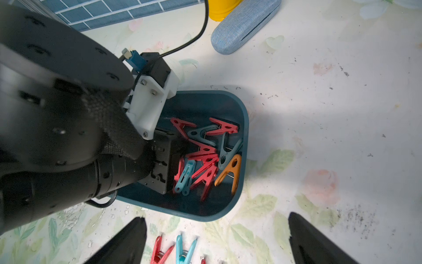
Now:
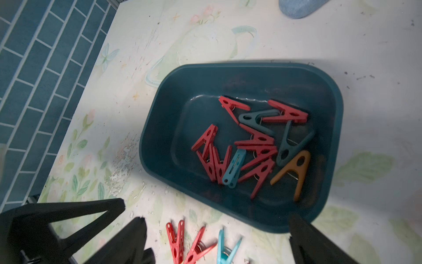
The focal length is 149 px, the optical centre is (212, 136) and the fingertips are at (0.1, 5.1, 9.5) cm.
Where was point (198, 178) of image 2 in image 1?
[155, 192]
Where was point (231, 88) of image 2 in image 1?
[180, 110]
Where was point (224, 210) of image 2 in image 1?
[180, 215]
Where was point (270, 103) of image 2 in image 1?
[211, 120]
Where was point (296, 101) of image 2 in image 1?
[228, 117]
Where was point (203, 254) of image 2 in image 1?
[162, 261]
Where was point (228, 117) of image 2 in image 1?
[178, 134]
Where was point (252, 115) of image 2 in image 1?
[197, 131]
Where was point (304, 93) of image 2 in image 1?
[231, 111]
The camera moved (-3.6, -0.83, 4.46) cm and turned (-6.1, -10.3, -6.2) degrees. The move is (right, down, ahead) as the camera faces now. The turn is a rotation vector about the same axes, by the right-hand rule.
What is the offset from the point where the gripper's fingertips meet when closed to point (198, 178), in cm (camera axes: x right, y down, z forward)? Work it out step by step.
Same point in image 1: (155, 192)
Lens distortion: small
Without the rotation = (155, 192) rotated by (6.1, 10.3, 6.2) degrees = (181, 168)
Parallax in x = 181 − 198 = -17 px
Pixels from centre = 181 − 212 = -31 px
Depth = (focal length × move right − pixels from centre × move ahead) ÷ parallax = (149 × (-3.6) − (-31) × 4.46) ÷ (-17) = (-536.4 − (-138.26)) ÷ (-17) = -398.14 ÷ (-17) = 23.4 cm
Right of the camera ≈ -2.3 cm
Down from the camera ≈ 6.2 cm
Offset = (right, down, depth) − fingertips = (-2.3, 6.2, 23.4) − (0.1, 5.1, 9.5) = (-2.4, 1.1, 13.9) cm
If I closed now, would that point be between the fingertips? no
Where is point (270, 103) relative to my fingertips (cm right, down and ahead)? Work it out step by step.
Same point in image 1: (211, 120)
Lens distortion: small
Without the rotation = (211, 120) rotated by (6.1, 10.3, 6.2) degrees = (241, 105)
Parallax in x = 241 − 270 = -29 px
Pixels from centre = 241 − 212 = 29 px
Depth = (focal length × move right − pixels from centre × move ahead) ÷ parallax = (149 × (-3.6) − 29 × 4.46) ÷ (-29) = (-536.4 − 129.34) ÷ (-29) = -665.74 ÷ (-29) = 23.0 cm
Right of the camera ≈ 9.0 cm
Down from the camera ≈ -4.8 cm
Offset = (right, down, depth) − fingertips = (9.0, -4.8, 23.0) − (0.1, 5.1, 9.5) = (8.9, -9.9, 13.5) cm
If I closed now, would that point be between the fingertips? no
